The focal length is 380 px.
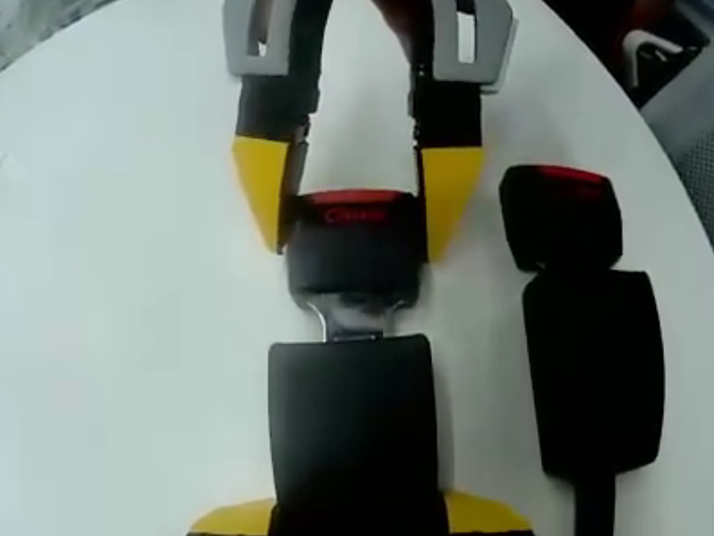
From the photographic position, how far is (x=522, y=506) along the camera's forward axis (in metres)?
0.112

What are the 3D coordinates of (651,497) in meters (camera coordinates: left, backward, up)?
(-0.129, -0.105, -0.094)

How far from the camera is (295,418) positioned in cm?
10.8

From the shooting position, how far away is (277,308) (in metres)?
0.153

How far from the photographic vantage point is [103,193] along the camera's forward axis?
19.5cm

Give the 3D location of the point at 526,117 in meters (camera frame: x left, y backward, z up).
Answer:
(-0.102, -0.206, 0.095)

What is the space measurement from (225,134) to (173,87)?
92 mm

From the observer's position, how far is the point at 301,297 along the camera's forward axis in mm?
137

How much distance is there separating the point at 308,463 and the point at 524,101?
0.235 meters

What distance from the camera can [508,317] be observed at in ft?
0.483

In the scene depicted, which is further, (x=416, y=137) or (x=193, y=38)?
(x=193, y=38)

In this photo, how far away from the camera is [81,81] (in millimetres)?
283

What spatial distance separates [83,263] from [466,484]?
0.215 metres

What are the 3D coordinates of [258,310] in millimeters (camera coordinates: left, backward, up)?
(41, -153, -17)

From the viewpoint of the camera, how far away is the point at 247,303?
0.155 m

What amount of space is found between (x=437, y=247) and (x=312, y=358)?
0.065 meters

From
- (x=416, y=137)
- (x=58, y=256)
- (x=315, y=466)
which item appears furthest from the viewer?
(x=58, y=256)

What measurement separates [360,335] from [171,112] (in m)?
0.207

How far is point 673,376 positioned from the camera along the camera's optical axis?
0.423 ft

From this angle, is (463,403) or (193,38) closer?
(463,403)

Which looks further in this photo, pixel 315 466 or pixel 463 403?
pixel 463 403

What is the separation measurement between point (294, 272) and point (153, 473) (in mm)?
101

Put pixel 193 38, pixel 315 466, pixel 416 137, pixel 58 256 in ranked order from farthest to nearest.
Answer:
pixel 193 38 → pixel 58 256 → pixel 416 137 → pixel 315 466
